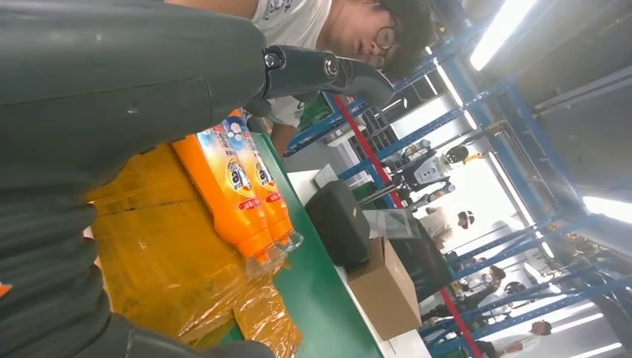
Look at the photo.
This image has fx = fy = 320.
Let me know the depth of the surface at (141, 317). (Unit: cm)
30 cm
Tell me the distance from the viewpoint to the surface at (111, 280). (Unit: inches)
12 in
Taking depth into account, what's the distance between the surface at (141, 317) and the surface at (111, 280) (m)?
0.05 m
